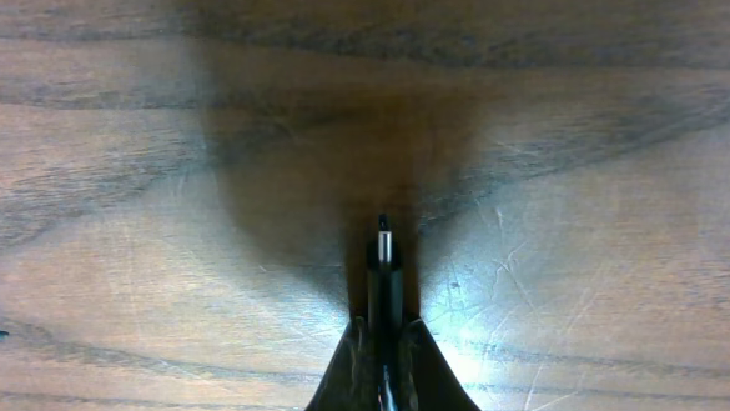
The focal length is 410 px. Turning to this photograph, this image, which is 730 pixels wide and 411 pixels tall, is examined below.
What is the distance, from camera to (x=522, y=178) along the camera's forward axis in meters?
0.07

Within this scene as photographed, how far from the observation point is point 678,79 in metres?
0.06

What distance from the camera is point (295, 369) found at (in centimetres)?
10.5

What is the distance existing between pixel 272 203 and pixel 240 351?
0.153ft

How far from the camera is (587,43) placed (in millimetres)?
60

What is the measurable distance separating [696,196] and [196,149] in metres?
0.09

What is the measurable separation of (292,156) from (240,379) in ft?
0.23

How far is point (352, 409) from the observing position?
61mm

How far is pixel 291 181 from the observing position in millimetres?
75

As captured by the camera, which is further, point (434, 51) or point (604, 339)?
point (604, 339)

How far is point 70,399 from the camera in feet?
0.38

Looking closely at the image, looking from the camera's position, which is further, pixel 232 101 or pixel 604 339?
pixel 604 339

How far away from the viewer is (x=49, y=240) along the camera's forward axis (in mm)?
85

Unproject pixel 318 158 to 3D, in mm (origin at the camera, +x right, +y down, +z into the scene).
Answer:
(-8, -8, 72)

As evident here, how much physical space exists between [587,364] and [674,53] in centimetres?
7.5

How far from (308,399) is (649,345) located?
8.8 centimetres

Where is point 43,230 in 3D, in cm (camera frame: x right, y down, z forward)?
(-6.6, 0.5, 8.4)

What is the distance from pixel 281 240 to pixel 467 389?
0.217 ft

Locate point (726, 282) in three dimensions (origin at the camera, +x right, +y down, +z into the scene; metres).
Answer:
(0.078, 0.017, 0.084)

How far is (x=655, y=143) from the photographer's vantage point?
0.223 ft

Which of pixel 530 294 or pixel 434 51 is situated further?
pixel 530 294
